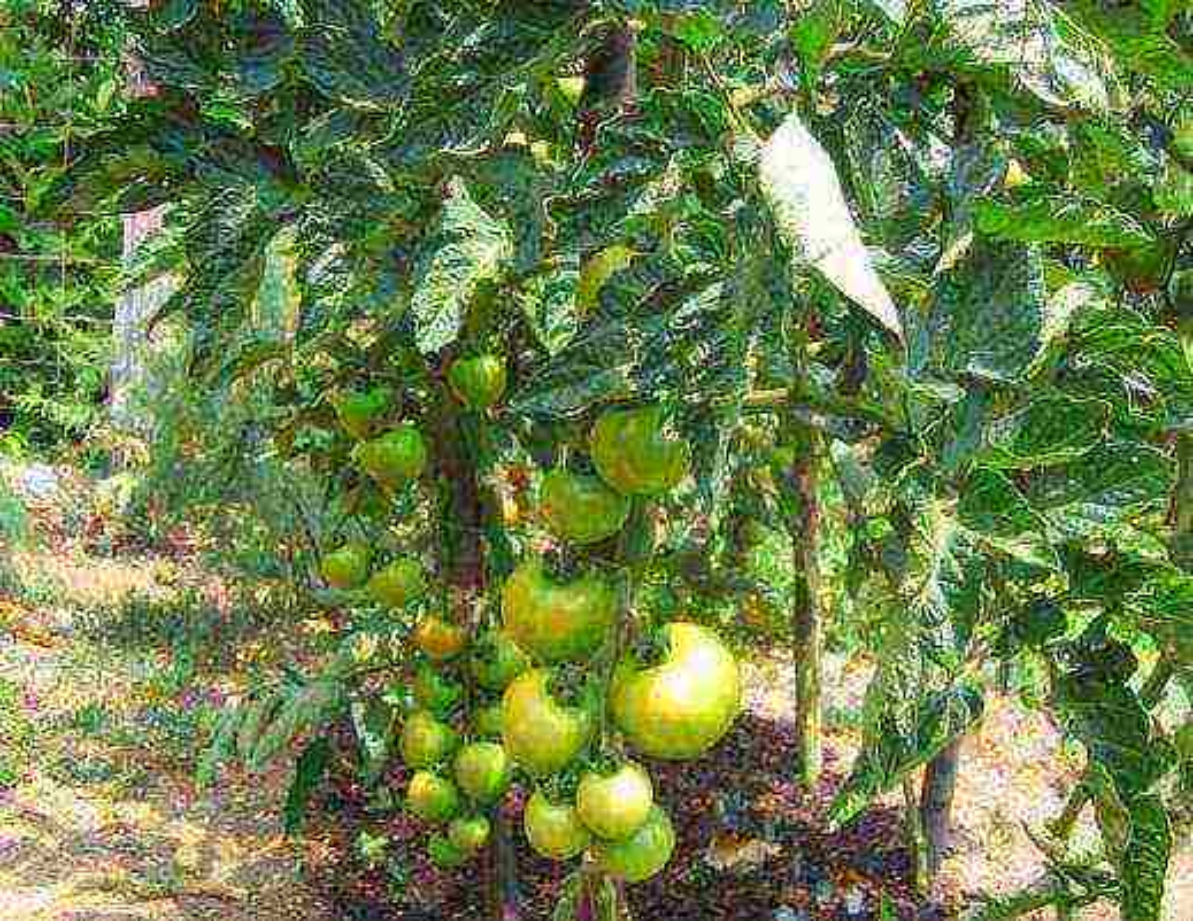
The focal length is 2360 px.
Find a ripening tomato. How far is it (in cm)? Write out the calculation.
Pixel: (679, 694)
Edges: (633, 745), (722, 644)
Apparent span = sqrt((722 - 633)**2 + (745 - 644)**2) = 135 px
Real span ~ 7.2 cm
Distance from the camera = focal length * real span / apparent span = 2360 * 7.2 / 135 = 125.9 cm
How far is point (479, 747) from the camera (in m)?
1.723
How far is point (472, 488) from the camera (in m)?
1.785
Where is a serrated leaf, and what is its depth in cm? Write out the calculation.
Pixel: (821, 219)
Edges: (773, 134), (899, 336)
Apparent span = sqrt((899 - 773)**2 + (336 - 134)**2) = 238 px
Real span ~ 10.0 cm
Distance from the camera = focal length * real span / apparent span = 2360 * 10.0 / 238 = 99.2 cm
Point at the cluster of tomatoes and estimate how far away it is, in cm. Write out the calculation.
Pixel: (548, 660)
Edges: (483, 357), (607, 871)
Apparent span = sqrt((607 - 483)**2 + (871 - 357)**2) = 529 px
Real span ~ 29.3 cm
Distance from the camera = focal length * real span / apparent span = 2360 * 29.3 / 529 = 130.7 cm
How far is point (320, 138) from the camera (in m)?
1.158
